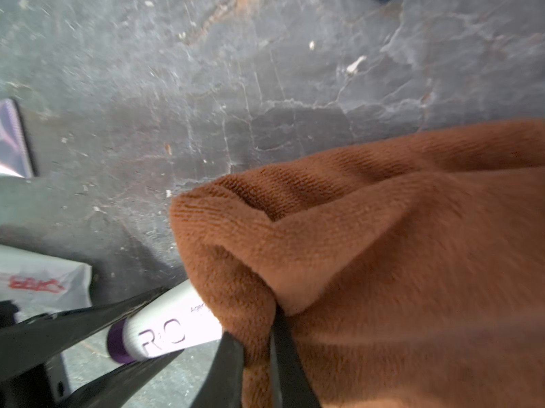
**Estimate the distance from the camera to the point at (143, 243). Answer in mm. Answer in a sentence.**
The point at (143, 243) is at a depth of 148 mm.

**distance from camera to the point at (69, 111) in mm? Answer in a sentence.**
From the viewpoint of this photo, the point at (69, 111) is 139 mm away.

**Please tell me whether the point at (87, 331) or the point at (109, 241) is farther from the camera. Answer in a sentence.**
When the point at (87, 331) and the point at (109, 241) are compared by camera distance, the farther is the point at (109, 241).

**From this vantage point, how far off is the point at (328, 80) in mm? Answer in a sentence.**
The photo places the point at (328, 80) at a depth of 100 mm.

**Please report the distance between the lens and the point at (92, 65). Answer in mm. Answer in a sentence.**
From where the picture was taken, the point at (92, 65) is about 128 mm away.

**Tell me how far into the scene the point at (344, 45) sits, measured from the camera. Answer in mm. Answer in a sentence.**
Looking through the camera, the point at (344, 45) is about 96 mm away.

